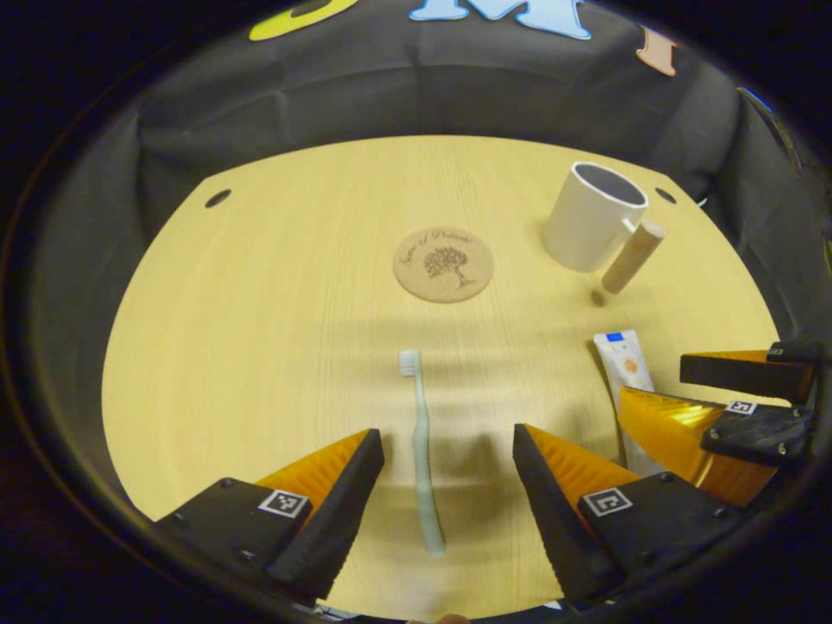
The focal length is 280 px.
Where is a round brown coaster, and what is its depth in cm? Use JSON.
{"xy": [443, 263], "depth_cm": 26.0}
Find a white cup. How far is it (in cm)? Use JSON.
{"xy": [601, 204], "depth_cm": 19.8}
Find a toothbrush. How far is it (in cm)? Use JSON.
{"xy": [408, 356], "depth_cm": 21.4}
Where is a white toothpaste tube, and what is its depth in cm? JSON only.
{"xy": [620, 349], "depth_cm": 20.8}
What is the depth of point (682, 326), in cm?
24.6
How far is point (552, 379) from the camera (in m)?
0.214
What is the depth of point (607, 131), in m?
0.469
